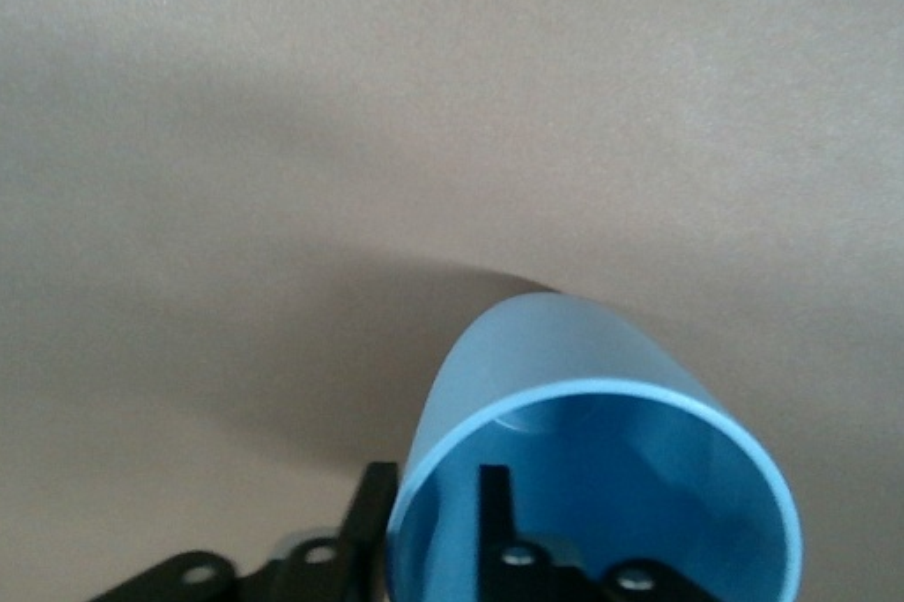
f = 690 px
**Question:** 0.7 in forward along the gripper axis — would that still leave it short of the blue cup at column 589, row 460? (yes/no)
**Answer:** Yes.

**Question:** Where's the blue cup at column 589, row 460 relative to the claw, left or right? Tell me briefly.
**Answer:** Relative to my fingers, the blue cup at column 589, row 460 is on my right.

